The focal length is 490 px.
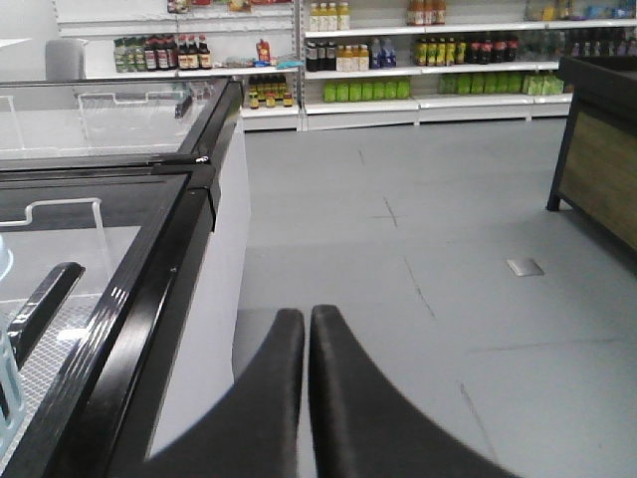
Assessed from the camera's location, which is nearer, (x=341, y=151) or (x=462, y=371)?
(x=462, y=371)

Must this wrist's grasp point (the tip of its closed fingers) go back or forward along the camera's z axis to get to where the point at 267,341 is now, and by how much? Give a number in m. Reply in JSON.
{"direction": "back", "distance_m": 0.021}

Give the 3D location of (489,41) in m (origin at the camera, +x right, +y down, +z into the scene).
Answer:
(1.416, -1.367, 3.837)

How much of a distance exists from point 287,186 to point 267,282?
1006 mm

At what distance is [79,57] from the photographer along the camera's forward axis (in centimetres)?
227.5

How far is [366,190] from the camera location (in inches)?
111.61

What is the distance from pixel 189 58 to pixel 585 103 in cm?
271.6

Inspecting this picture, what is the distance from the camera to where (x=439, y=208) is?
260.1cm

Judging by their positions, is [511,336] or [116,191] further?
[511,336]

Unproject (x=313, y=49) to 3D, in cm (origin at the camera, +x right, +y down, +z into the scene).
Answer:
(4.7, -129.7, 379.7)

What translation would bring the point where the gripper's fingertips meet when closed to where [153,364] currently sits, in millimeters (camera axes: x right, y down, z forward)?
(-145, 109, 345)

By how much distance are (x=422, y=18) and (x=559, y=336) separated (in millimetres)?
2835

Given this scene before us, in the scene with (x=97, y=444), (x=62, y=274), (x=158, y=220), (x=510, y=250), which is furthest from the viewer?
(x=510, y=250)

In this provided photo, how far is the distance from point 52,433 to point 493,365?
4.816 feet

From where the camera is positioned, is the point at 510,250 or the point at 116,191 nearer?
the point at 116,191

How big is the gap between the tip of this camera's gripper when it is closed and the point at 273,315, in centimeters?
175.5

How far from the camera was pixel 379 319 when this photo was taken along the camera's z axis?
1798mm

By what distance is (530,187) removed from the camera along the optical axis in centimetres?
280.1

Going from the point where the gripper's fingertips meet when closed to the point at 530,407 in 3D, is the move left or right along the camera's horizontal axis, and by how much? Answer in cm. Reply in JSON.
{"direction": "right", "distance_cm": 64.4}

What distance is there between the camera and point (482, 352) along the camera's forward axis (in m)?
1.63

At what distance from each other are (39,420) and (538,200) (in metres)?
2.70

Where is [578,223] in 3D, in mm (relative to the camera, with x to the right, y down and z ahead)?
(1318, 31, 2397)

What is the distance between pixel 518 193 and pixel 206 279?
2.35 metres

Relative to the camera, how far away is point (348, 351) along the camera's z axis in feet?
0.33

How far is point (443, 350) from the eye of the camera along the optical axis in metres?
1.65

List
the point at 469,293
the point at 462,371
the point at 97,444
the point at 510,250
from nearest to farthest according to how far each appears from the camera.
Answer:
the point at 97,444, the point at 462,371, the point at 469,293, the point at 510,250

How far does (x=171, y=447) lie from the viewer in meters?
0.06
